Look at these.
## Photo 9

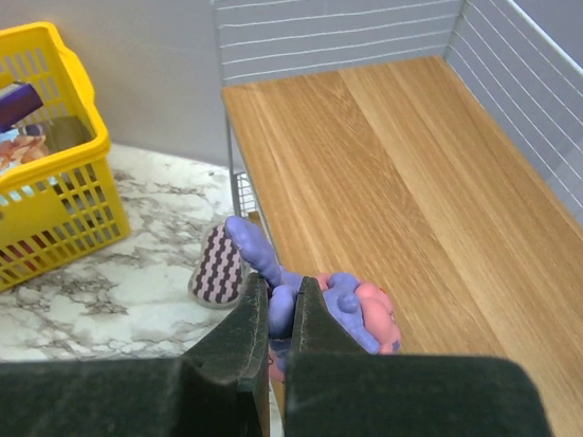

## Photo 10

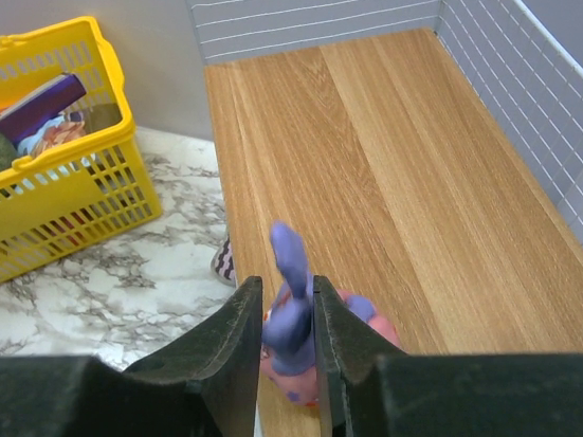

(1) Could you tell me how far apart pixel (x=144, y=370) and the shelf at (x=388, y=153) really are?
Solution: It's about 22.9cm.
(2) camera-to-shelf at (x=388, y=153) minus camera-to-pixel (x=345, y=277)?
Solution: 4.7cm behind.
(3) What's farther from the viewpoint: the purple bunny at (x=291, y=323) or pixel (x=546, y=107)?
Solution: That's pixel (x=546, y=107).
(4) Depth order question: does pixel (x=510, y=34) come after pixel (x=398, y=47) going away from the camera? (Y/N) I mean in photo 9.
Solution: N.
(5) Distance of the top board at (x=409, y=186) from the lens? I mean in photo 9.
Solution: I'd estimate 27.0cm.
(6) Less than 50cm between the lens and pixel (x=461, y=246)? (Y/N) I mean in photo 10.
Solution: Y.
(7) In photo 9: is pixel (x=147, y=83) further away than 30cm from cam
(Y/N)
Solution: Y.
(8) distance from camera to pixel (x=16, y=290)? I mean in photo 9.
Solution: Maybe 67.2cm.
